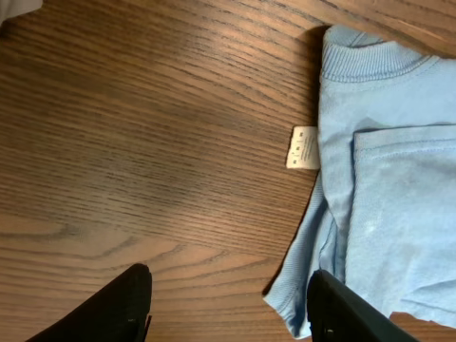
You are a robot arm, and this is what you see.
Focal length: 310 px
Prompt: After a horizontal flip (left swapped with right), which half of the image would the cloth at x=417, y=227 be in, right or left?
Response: left

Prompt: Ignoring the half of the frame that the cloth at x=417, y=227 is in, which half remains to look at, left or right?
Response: left

